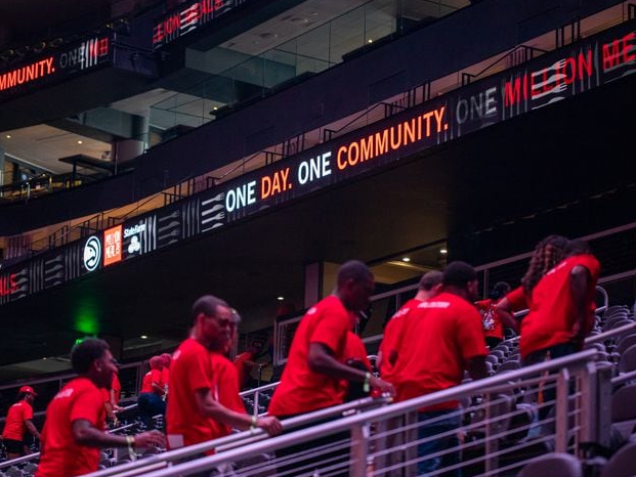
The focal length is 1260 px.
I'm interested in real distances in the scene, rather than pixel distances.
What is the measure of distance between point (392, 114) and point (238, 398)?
43.6 ft

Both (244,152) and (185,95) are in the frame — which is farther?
(185,95)

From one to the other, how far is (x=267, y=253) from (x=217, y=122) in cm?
376

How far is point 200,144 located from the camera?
88.3 feet

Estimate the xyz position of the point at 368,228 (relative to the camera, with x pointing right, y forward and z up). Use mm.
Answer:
(883, 22194, 171)

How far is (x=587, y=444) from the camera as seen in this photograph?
6614mm

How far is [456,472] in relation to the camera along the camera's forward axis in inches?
282

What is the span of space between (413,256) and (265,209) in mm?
4843

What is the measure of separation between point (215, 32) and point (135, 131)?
780cm

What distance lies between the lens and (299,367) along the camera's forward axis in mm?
7131

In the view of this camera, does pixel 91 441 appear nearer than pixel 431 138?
Yes

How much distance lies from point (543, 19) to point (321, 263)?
7.53 metres

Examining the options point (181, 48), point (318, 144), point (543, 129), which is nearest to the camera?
point (543, 129)

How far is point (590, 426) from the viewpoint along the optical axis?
680 centimetres

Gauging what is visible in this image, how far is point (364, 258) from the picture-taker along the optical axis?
24679 mm

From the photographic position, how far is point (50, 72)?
3272 centimetres

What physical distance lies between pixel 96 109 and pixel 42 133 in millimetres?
3170

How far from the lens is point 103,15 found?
35.8 metres

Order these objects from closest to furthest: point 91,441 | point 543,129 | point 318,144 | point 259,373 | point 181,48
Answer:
1. point 91,441
2. point 543,129
3. point 318,144
4. point 259,373
5. point 181,48

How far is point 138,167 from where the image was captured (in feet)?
95.7

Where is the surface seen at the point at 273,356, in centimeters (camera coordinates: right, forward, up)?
(-78, 2224, -209)

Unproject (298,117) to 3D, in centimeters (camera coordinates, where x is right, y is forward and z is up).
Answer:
(-38, 2433, 234)

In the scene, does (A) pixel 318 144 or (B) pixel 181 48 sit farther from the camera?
(B) pixel 181 48
